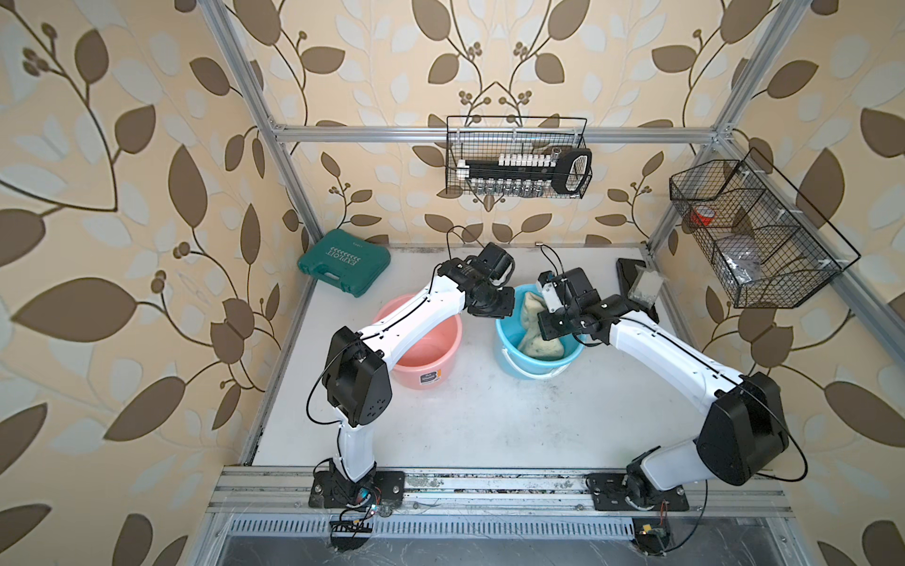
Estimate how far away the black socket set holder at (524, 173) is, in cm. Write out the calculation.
Edges: (524, 153), (524, 193)
Actual size ≈ 10.1 cm
Size in pixels = 193 - 153 = 40 px
Focal length ≈ 350 px
Distance from the camera = focal length × actual size / size in pixels = 350 × 10.1 / 40 = 88.4 cm
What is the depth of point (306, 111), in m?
0.908
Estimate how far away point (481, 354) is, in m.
0.963
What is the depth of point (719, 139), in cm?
91.2
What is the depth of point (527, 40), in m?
0.782
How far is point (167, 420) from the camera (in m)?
0.636
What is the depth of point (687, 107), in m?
0.897
